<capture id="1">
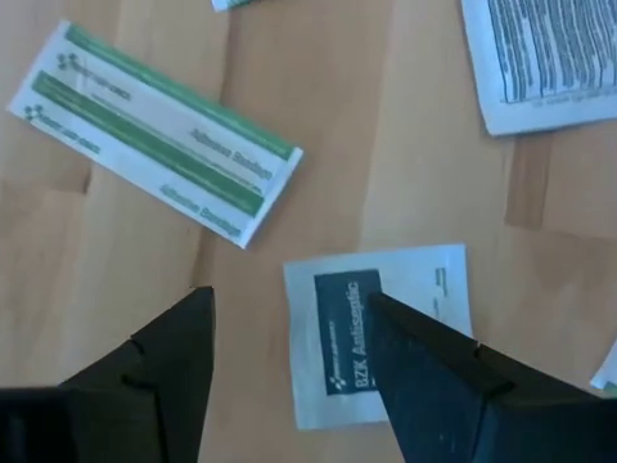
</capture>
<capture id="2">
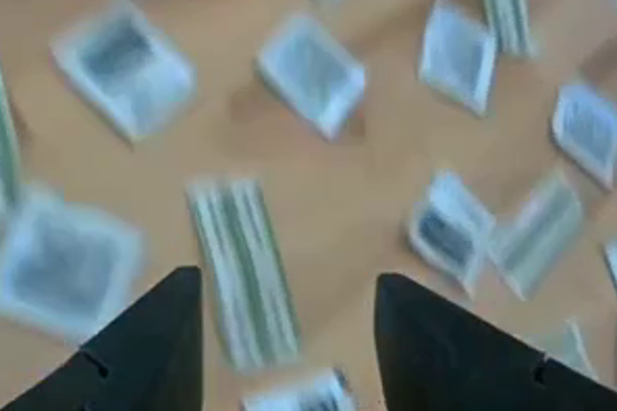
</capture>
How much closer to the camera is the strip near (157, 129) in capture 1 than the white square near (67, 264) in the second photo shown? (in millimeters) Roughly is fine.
138 mm

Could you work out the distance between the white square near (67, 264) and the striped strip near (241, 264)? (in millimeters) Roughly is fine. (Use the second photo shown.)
74 mm

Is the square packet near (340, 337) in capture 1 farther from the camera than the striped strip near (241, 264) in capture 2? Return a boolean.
false

